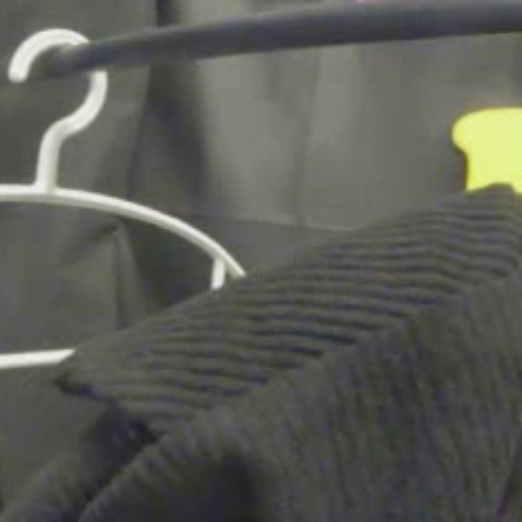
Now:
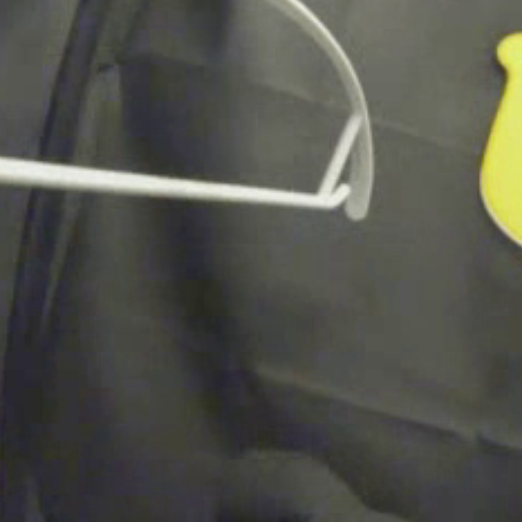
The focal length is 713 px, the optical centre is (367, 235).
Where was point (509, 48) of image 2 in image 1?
[463, 129]
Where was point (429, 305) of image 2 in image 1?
hidden
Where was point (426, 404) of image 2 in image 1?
hidden
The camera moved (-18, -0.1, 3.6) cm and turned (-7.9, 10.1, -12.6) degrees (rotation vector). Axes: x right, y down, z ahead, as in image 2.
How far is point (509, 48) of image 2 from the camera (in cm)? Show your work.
Same point in image 1: (463, 129)
Lens distortion: too large to triangulate
Depth by eye ≈ 87.9 cm
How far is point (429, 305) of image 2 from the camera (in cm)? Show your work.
Same point in image 1: hidden, so can't triangulate
Depth by eye ≈ 86.6 cm
